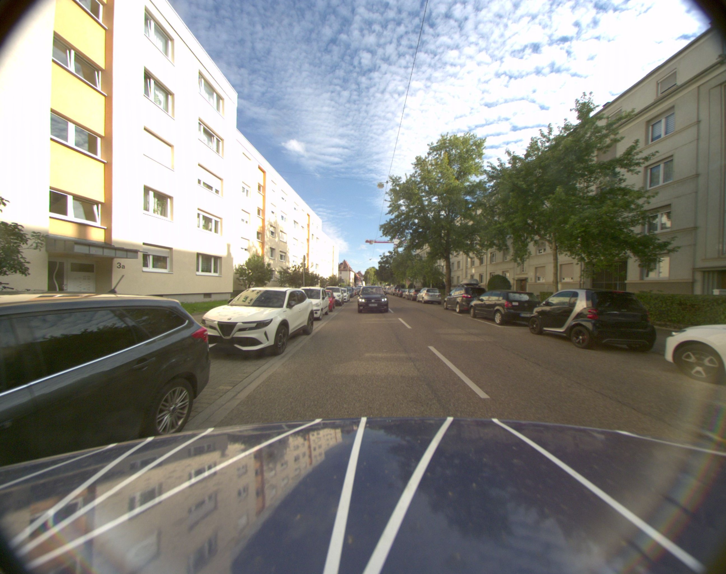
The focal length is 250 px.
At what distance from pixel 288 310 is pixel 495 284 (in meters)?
24.1

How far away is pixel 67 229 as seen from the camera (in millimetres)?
9488

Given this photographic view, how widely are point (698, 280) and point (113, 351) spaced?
2427cm

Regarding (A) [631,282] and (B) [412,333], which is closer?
(B) [412,333]

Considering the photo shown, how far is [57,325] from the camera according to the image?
73.5 inches

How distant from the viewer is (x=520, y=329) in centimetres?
982

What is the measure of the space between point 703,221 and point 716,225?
557 mm

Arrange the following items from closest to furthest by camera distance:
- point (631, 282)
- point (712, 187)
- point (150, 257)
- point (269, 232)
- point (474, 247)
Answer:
point (150, 257) → point (712, 187) → point (631, 282) → point (474, 247) → point (269, 232)

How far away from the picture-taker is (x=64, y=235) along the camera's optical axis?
9.40m

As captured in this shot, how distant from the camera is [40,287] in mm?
8572

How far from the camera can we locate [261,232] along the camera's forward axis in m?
29.6

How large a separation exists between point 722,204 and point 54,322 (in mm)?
24882

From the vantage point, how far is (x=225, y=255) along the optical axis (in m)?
18.4

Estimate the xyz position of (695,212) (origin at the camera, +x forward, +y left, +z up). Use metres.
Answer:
(14.55, -18.87, 4.41)

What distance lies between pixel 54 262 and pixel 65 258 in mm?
335

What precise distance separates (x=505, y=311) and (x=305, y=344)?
7.65 meters

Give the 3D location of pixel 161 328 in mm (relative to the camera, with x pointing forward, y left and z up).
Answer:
(2725, 2166, -407)

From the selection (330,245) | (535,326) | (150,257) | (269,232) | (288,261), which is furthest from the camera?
(330,245)

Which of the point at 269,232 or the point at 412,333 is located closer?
the point at 412,333

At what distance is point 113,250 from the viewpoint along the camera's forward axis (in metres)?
10.7

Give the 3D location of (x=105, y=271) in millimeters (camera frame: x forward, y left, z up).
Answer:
(10734, 10910, 789)

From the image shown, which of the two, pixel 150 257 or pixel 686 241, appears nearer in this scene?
pixel 150 257

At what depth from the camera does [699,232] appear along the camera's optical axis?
1439cm
